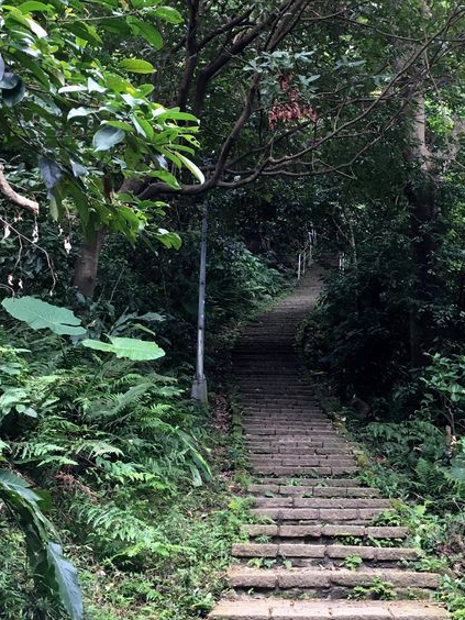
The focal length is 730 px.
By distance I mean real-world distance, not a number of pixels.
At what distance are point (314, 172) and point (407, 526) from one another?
3.28m

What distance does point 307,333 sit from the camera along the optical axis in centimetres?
1342

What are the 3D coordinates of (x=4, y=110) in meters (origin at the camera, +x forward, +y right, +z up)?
(2.17, -0.66, 0.58)

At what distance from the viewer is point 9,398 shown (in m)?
4.49

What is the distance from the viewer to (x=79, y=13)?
7.83ft

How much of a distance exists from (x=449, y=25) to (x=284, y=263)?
47.8 ft

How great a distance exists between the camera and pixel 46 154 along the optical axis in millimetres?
2099

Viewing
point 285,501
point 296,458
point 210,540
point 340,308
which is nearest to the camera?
point 210,540

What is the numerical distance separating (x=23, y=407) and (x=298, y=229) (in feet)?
34.1

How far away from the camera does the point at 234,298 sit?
1409 centimetres

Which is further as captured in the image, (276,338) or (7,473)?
(276,338)

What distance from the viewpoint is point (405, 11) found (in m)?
6.71

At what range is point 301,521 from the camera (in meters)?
5.70

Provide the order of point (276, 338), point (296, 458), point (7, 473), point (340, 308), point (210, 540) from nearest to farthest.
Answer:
point (7, 473) → point (210, 540) → point (296, 458) → point (340, 308) → point (276, 338)

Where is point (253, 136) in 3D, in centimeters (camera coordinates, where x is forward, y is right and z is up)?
(869, 26, 208)

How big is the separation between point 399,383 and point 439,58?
13.7 feet

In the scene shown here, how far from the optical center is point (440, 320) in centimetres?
884

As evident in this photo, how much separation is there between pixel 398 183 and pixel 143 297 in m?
3.56

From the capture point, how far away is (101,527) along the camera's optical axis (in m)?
4.31

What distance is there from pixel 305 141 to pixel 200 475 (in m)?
3.64

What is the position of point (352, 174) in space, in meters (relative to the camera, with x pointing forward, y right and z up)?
(8.43, 1.41, 1.60)

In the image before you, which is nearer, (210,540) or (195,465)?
(210,540)

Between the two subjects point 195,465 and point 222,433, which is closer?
point 195,465
